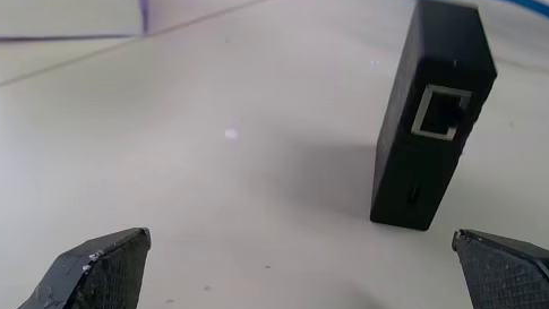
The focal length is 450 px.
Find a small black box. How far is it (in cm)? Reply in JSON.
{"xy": [446, 70], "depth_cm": 11.8}
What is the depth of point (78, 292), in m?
0.067
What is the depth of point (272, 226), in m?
0.147
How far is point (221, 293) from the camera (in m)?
0.125
